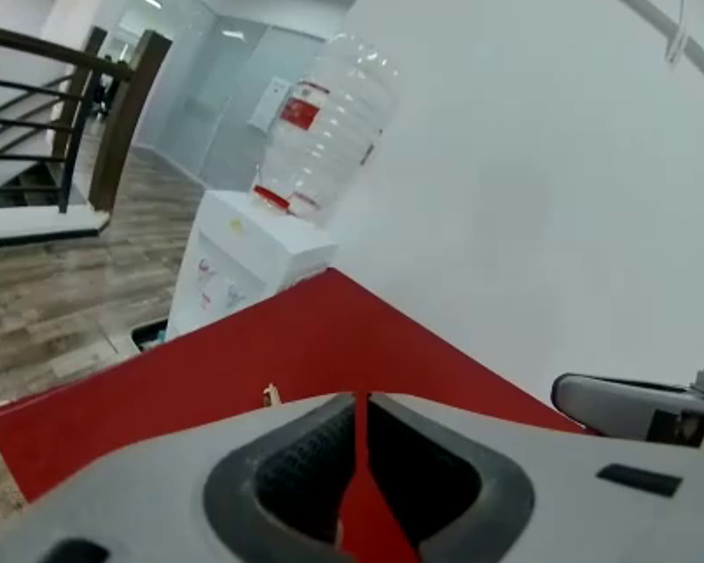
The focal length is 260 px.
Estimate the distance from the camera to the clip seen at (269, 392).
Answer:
Roughly 32.4cm.
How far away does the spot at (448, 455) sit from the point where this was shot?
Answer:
Roughly 6.3cm.
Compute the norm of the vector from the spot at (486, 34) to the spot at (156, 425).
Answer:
Roughly 111.7cm.
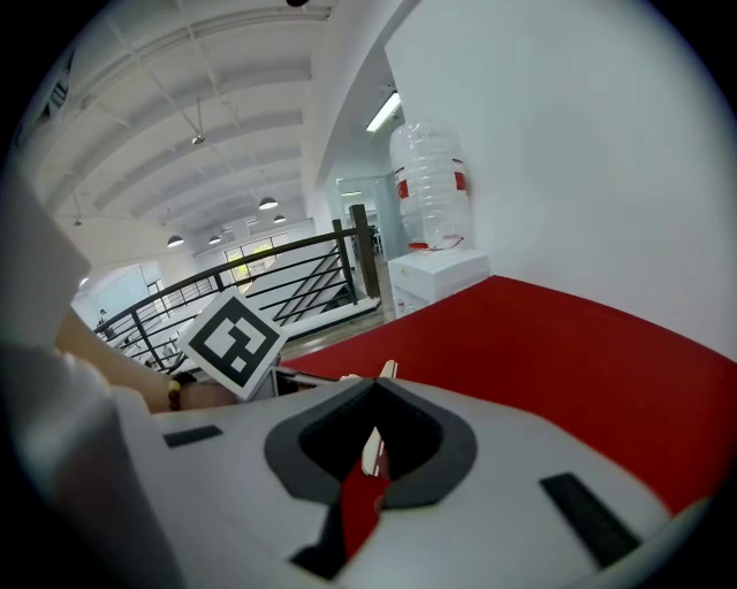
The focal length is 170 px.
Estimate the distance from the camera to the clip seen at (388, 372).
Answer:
Roughly 28.0cm.
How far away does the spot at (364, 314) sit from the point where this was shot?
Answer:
Roughly 220.7cm.
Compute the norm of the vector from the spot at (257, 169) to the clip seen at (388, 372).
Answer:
Roughly 616.5cm.
